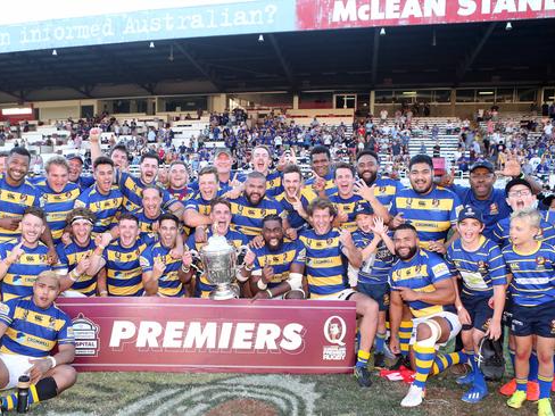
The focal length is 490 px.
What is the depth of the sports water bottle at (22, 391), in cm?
400.8
